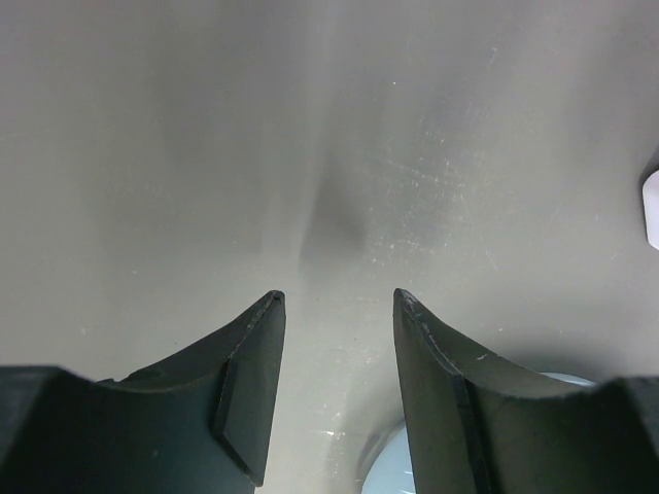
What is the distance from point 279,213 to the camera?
159 millimetres

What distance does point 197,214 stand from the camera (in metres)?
0.16

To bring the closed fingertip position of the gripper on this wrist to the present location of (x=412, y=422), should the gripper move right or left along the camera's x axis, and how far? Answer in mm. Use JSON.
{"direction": "right", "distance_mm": 20}

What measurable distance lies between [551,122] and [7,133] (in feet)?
0.64

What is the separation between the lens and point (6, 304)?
16.6 centimetres

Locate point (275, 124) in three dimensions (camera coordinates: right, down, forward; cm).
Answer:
(-2.1, -4.4, 14.3)

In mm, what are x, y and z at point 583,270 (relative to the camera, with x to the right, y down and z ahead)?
(117, 11, 188)

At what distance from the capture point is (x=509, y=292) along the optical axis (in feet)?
0.62

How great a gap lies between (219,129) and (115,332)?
0.344 feet

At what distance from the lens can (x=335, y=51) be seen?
13.4 centimetres

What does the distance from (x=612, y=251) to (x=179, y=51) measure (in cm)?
19.8

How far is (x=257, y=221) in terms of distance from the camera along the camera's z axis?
0.16 meters

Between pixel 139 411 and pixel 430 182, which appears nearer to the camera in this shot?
pixel 139 411

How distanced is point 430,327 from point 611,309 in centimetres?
15.1

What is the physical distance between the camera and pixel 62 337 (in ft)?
0.58

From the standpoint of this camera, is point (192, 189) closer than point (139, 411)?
No

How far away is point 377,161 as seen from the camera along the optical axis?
15.3cm

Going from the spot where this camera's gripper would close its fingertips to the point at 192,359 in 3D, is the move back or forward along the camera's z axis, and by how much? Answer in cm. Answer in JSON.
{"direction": "back", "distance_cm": 6.6}

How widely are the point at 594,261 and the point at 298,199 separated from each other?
14.1cm

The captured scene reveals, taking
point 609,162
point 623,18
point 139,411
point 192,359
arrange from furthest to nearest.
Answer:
1. point 609,162
2. point 623,18
3. point 192,359
4. point 139,411

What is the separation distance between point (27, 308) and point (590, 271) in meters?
0.25

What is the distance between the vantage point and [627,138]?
159mm

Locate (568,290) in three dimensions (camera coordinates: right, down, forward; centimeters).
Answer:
(11.3, 2.1, 19.3)

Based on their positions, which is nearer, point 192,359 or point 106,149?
point 192,359

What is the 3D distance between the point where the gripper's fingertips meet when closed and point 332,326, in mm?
44

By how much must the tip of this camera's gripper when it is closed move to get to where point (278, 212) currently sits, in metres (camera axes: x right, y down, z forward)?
(-0.023, -0.033, 0.010)

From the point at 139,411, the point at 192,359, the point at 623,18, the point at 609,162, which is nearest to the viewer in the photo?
the point at 139,411
